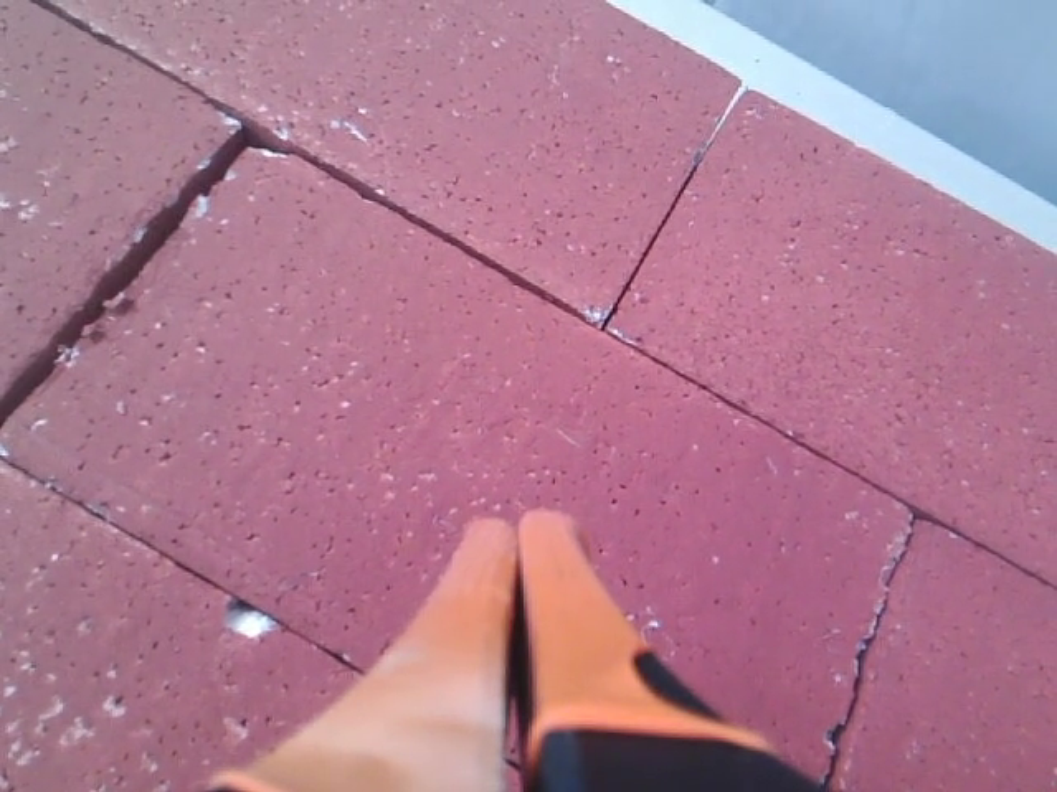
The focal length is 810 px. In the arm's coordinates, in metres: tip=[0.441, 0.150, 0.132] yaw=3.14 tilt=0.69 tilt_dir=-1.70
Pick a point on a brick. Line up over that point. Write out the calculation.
Brick: pixel (831, 292)
Where the gripper would land: (475, 604)
Offset right in the image ≈ 0.116 m
Offset up in the image ≈ 0.101 m
Image right, in the arm's axes = (cos(yaw), sin(yaw)) = (cos(3.14), sin(3.14)) = (-1.000, 0.002)
Image up, in the arm's axes = (-sin(yaw), cos(yaw)) = (-0.002, -1.000)
Move = offset right * image right + offset up * image up = 0.116 * (-1.000, 0.002) + 0.101 * (-0.002, -1.000) = (-0.116, -0.101) m
New position = tip + move = (0.441, 0.150) + (-0.116, -0.101) = (0.325, 0.049) m
Length of the move = sqrt((-0.116)^2 + (-0.101)^2) = 0.154 m
Already lined up (within 0.02 m)? 0.154 >= 0.02, so no
